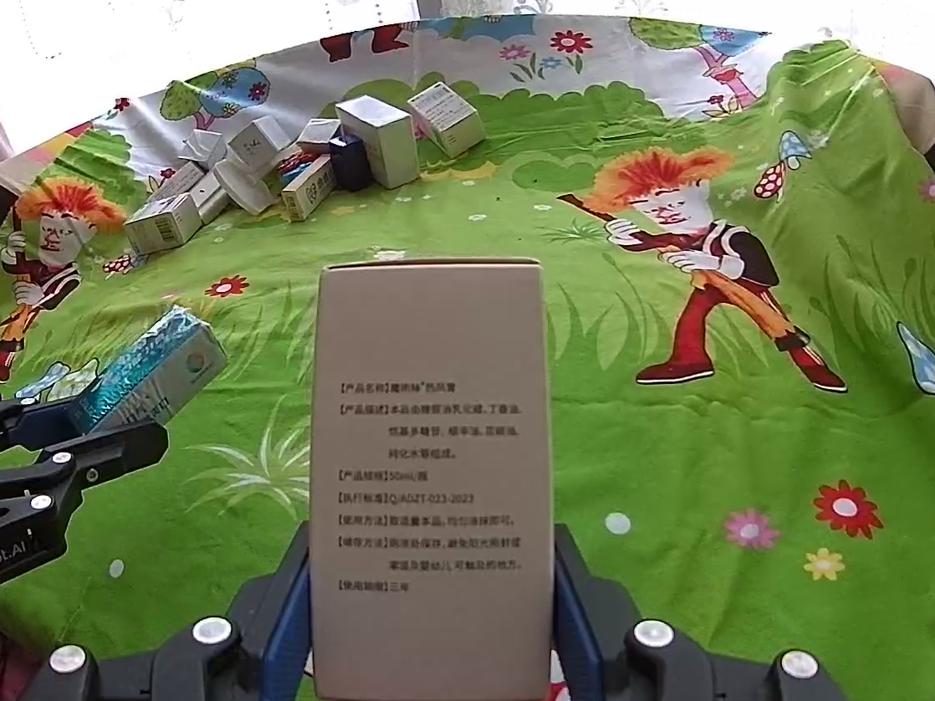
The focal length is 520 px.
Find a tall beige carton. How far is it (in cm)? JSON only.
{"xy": [432, 473], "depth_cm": 10.0}
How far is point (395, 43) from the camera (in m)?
0.480
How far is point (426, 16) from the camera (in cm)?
49.0
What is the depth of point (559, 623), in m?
0.093
